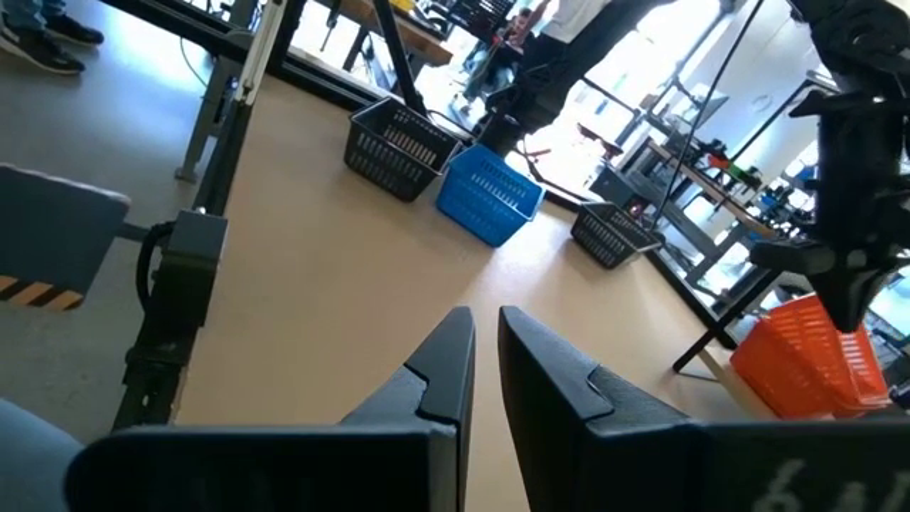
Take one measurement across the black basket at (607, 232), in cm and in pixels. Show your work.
Physical span ≈ 10.5 cm
Opposite edges: (580, 212), (636, 255)
Span in pixels = √((636 - 580)² + (255 - 212)²) = 71 px
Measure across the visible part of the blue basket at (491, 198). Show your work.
Physical span ≈ 9.9 cm
Opposite edges: (450, 170), (525, 222)
Span in pixels = √((525 - 450)² + (222 - 170)²) = 91 px
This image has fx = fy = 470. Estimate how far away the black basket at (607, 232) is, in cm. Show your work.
Distance from the camera = focal length · physical span / span in pixels = 470 · 10.5 / 71 = 69.5 cm
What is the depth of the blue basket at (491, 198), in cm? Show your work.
Distance from the camera = focal length · physical span / span in pixels = 470 · 9.9 / 91 = 51.1 cm
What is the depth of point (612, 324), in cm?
54.9
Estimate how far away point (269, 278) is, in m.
0.31
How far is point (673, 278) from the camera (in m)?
0.82
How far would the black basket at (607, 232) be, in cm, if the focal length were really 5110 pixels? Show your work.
Distance from the camera = focal length · physical span / span in pixels = 5110 · 10.5 / 71 = 755.7 cm
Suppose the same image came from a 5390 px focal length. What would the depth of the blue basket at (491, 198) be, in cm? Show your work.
Distance from the camera = focal length · physical span / span in pixels = 5390 · 9.9 / 91 = 586.4 cm
